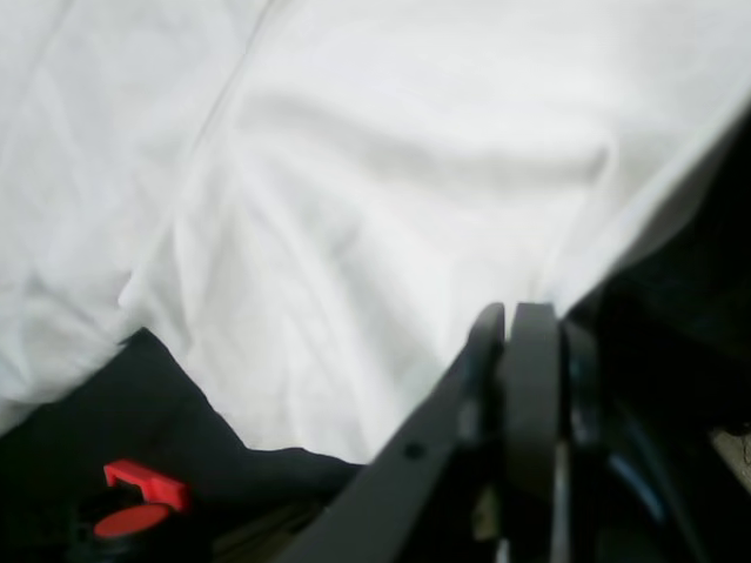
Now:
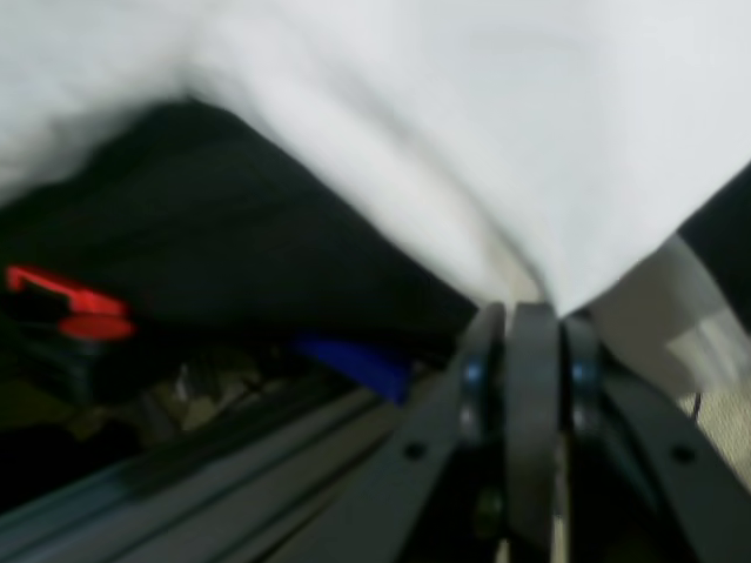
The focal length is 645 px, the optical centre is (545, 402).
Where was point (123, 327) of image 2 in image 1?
[158, 514]
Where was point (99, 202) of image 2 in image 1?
[146, 388]
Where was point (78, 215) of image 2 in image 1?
[137, 405]
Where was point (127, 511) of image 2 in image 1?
out of view
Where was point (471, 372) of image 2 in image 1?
on the gripper
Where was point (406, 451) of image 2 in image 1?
on the gripper
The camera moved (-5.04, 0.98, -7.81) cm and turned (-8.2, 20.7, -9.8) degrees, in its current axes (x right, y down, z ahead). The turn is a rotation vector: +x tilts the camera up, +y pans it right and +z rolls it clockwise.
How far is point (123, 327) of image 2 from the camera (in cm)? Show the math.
Same point in image 1: (158, 514)
Lens distortion: small
Without the rotation = (158, 514) rotated by (8.2, -20.7, 9.8) degrees = (-275, 327)
Shift in x = -275 - 123 = -398 px
Pixels from centre = -275 - 545 = -820 px
Depth = (focal length · move right - pixels from centre · move ahead) / shift = (645 · (-5.04) - (-820) · (-7.81)) / (-398) = (-3250.8 - 6404.2) / (-398) = -9655 / (-398) = 24.3 cm
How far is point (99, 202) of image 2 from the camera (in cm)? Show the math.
Same point in image 1: (146, 388)
Lens distortion: small
Without the rotation = (146, 388) rotated by (8.2, -20.7, 9.8) degrees = (-289, 146)
Shift in x = -289 - 99 = -388 px
Pixels from centre = -289 - 545 = -834 px
Depth = (focal length · move right - pixels from centre · move ahead) / shift = (645 · (-5.04) - (-834) · (-7.81)) / (-388) = (-3250.8 - 6513.54) / (-388) = -9764.34 / (-388) = 25.2 cm
